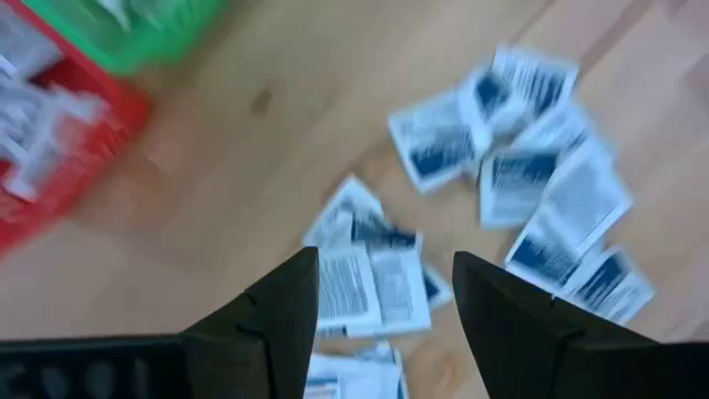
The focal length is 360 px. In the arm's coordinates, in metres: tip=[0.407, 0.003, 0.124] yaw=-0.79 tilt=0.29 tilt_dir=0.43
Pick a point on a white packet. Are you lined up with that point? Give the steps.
White packet: at (439, 144)
Where the gripper would land: (357, 222)
Offset right in the picture ≈ 0.046 m
Offset up in the picture ≈ 0.045 m
Picture right, in the arm's axes = (cos(yaw), sin(yaw)) = (cos(-0.79), sin(-0.79)) = (0.704, -0.710)
Picture up, in the arm's axes = (-sin(yaw), cos(yaw)) = (0.710, 0.704)
Move = offset right · picture right + offset up · picture up = 0.046 · (0.704, -0.710) + 0.045 · (0.710, 0.704) = (0.064, -0.001) m
New position = tip + move = (0.407, 0.003) + (0.064, -0.001) = (0.471, 0.002) m
Length of the move = √(0.064² + (-0.001)²) = 0.064 m
Lined up (within 0.02 m)? 0.064 ≥ 0.02, so no
